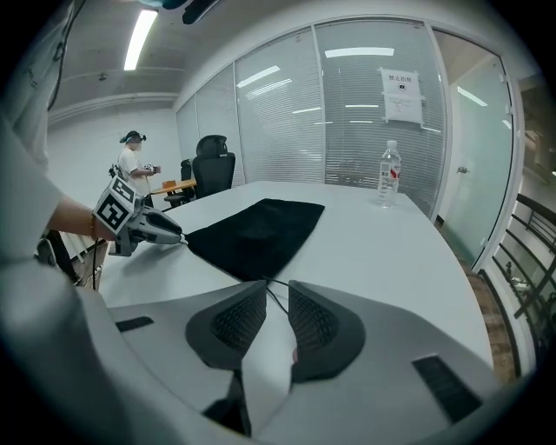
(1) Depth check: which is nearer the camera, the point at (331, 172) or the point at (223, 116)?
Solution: the point at (331, 172)
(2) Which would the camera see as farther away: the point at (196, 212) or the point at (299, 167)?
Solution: the point at (299, 167)
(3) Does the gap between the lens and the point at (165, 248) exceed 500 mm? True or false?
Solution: false
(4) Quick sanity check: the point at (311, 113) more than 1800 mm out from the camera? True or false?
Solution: false
